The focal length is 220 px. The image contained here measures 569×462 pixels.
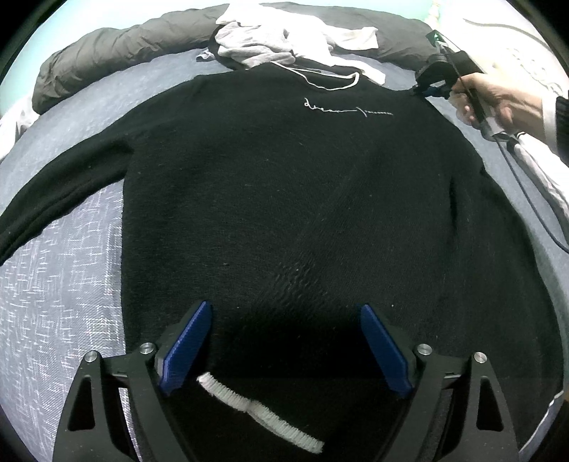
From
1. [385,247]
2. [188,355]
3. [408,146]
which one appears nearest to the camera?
[188,355]

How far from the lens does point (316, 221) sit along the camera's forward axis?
12.7 cm

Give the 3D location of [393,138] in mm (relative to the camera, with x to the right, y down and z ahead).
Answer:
(111, -107, 188)

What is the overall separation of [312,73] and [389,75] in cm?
39.5

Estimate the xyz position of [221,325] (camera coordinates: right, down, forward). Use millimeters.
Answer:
(-30, 40, 96)

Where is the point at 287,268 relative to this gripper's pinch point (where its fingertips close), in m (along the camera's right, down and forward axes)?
(0.001, -0.022, -0.019)

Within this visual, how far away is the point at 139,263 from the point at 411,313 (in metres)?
0.155

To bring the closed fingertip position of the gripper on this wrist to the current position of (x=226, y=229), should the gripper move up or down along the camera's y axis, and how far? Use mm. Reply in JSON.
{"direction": "up", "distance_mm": 42}

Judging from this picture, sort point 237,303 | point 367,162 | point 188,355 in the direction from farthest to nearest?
1. point 367,162
2. point 237,303
3. point 188,355

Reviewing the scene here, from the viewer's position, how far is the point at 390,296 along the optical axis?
10.8 centimetres

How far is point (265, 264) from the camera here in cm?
11.4

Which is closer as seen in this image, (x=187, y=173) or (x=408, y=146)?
(x=187, y=173)

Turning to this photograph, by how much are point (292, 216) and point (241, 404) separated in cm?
10.6

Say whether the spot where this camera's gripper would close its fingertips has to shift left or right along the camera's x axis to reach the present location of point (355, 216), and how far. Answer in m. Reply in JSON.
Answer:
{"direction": "right", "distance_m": 0.044}

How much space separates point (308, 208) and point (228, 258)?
0.057 metres

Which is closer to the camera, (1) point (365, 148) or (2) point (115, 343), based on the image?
(2) point (115, 343)

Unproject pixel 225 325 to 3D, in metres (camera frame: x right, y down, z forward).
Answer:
(-0.028, 0.039, 0.096)

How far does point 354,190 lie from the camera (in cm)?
14.1

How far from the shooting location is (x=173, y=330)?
0.075 metres

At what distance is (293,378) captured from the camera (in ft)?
0.285

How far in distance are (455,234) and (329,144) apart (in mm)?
128

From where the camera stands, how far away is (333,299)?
0.344 feet

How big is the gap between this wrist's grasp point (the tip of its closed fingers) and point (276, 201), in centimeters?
6.0

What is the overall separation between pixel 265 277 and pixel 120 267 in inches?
3.69

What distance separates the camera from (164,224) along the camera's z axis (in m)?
0.117

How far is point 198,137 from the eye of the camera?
0.148m

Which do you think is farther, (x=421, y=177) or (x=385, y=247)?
(x=421, y=177)
